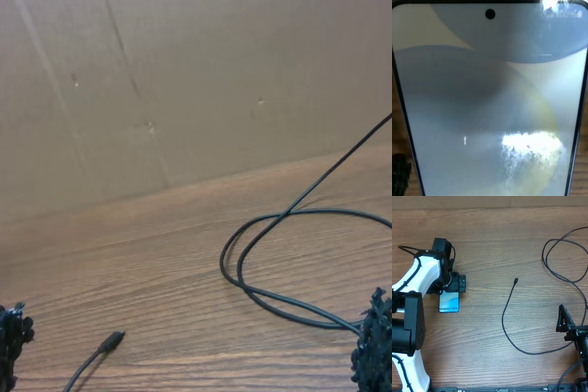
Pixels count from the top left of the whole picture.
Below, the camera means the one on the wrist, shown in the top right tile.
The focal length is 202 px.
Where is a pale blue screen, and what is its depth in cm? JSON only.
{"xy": [494, 105], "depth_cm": 8.5}
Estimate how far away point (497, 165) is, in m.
0.098
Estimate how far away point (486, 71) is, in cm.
7.9
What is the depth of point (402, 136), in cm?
9.6
